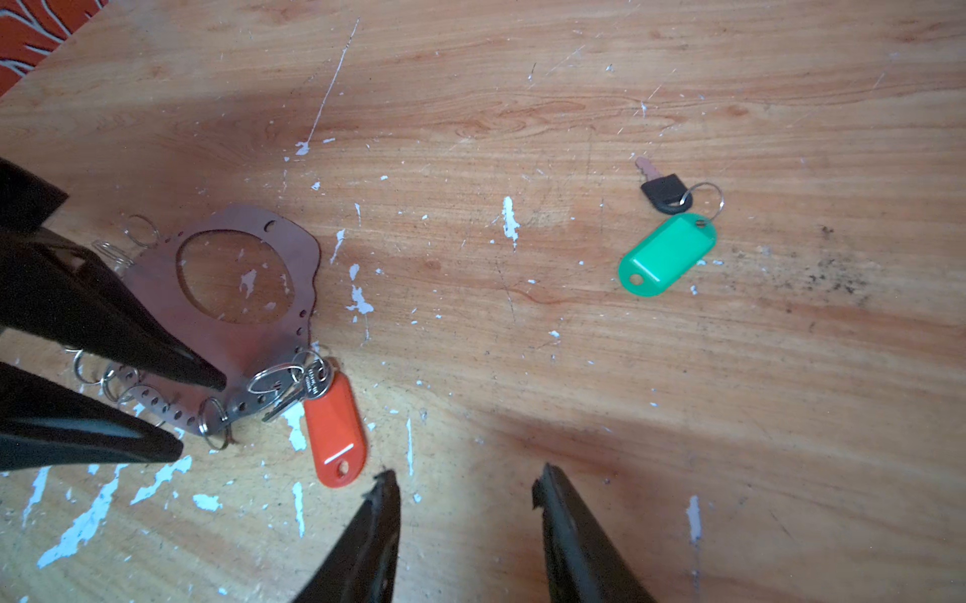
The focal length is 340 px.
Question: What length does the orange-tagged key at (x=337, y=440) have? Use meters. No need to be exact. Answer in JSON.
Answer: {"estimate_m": 0.04}

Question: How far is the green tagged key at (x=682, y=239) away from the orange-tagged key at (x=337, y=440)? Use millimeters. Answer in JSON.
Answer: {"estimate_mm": 175}

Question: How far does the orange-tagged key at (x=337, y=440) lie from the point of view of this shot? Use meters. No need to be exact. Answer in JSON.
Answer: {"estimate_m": 0.15}

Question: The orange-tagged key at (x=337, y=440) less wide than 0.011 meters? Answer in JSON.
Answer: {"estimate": false}

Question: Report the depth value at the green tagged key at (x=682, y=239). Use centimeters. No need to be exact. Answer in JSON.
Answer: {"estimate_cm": 15}

